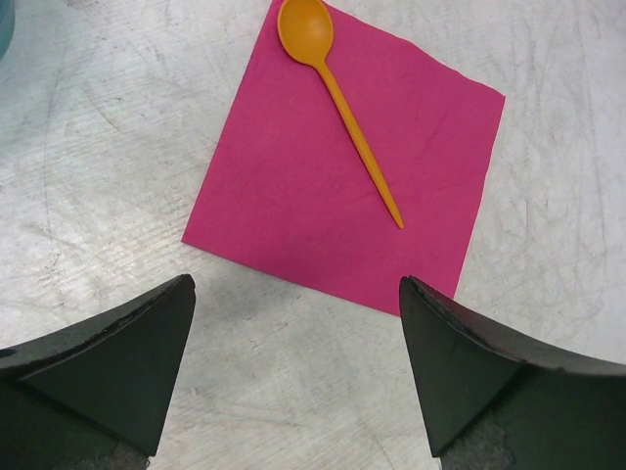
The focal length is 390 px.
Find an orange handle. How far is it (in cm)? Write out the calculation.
Location: (323, 69)
Edge pixels: (321, 64), (402, 227)
Size in pixels = sqrt((402 - 321)**2 + (227 - 64)**2) = 182 px
Real size ~ 13.1 cm
Distance = focal length * real size / size in pixels = 390 * 13.1 / 182 = 28.1 cm
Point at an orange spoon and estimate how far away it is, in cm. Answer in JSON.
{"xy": [305, 23], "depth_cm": 26.6}
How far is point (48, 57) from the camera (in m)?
0.234
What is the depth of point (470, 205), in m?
0.304
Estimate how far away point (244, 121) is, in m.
0.262
